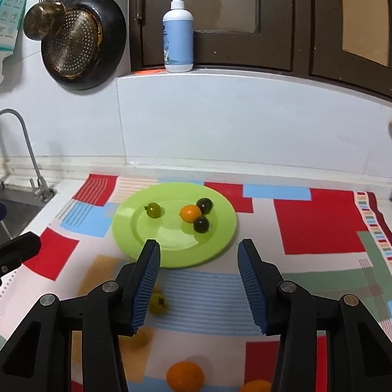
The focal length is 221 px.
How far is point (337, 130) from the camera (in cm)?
39.6
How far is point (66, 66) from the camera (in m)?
0.344
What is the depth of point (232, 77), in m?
0.374
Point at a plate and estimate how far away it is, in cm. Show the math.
Location: (131, 229)
Edge pixels: (111, 225), (237, 225)
Apparent size = 237 − 111 = 126 px
Real size ≈ 21.8 cm
Distance from the camera = focal length × real size / apparent size = 221 × 21.8 / 126 = 38.2 cm
